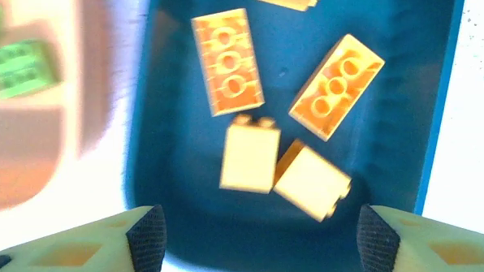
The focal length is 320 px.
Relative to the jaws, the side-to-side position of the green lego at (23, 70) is 0.153 m to the left.
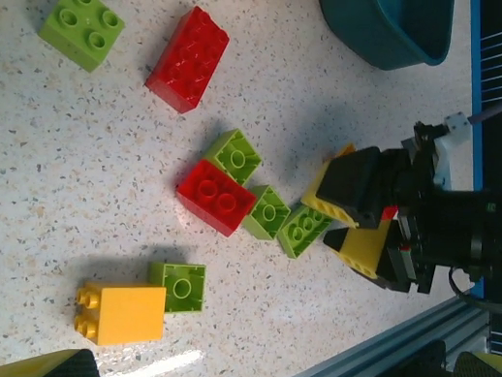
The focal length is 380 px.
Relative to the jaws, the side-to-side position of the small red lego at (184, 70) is 0.061 m to the left.
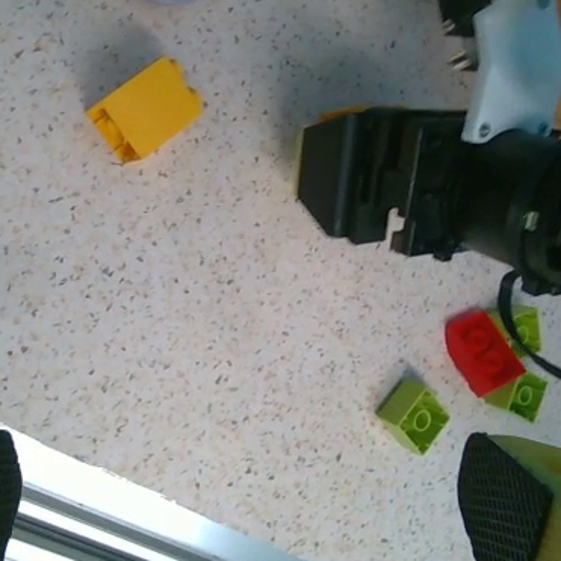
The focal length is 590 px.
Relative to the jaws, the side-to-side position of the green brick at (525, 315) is 0.193 m to the right.
